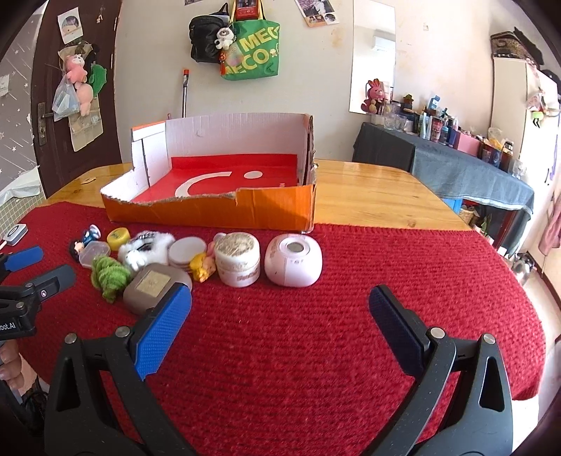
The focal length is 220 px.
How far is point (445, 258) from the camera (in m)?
0.187
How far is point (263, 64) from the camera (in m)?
0.936
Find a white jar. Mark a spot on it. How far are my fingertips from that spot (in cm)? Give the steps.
Where the fingertips would meet: at (280, 283), depth ≈ 12.9 cm
White jar: at (236, 250), depth ≈ 15.5 cm
Forward = object depth - fingertip depth = 15.5 - 12.9 = 2.6 cm
Right of the fingertips ≈ -3.2 cm
Down from the fingertips ≈ -1.7 cm
Straight-line distance = √(forward² + right² + down²) = √(2.6² + (-3.2)² + (-1.7)²) = 4.5 cm
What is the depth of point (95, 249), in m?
0.168
